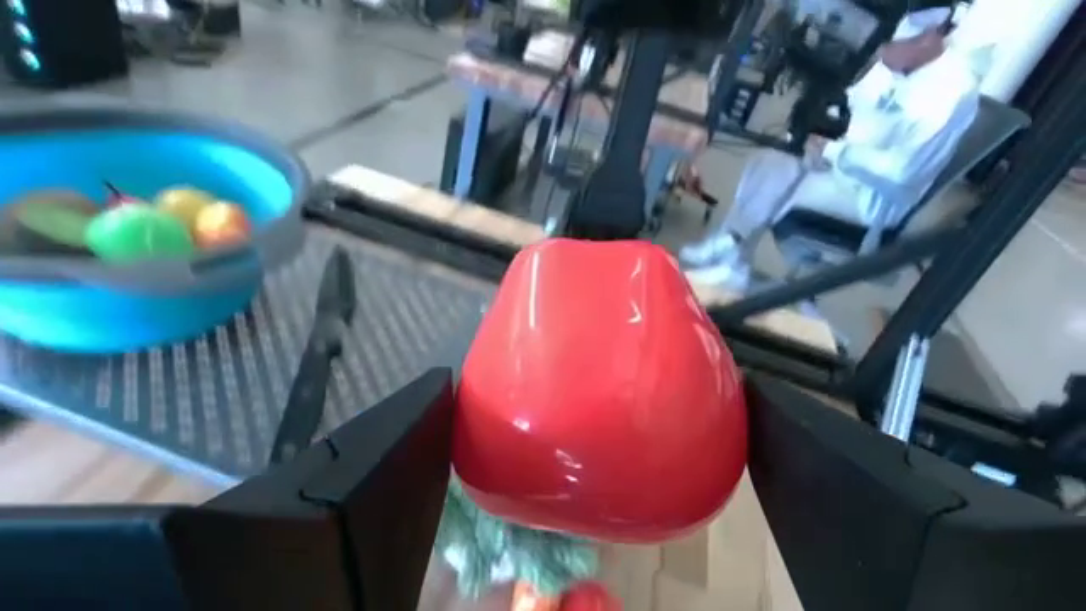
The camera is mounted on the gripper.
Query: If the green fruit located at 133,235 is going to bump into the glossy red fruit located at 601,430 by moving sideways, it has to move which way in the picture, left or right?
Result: right
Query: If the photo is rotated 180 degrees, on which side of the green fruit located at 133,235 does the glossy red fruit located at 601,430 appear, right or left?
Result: left
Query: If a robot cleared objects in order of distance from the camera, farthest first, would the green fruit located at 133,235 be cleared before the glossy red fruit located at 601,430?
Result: yes
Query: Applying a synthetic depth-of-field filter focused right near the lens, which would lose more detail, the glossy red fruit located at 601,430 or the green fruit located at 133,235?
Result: the green fruit
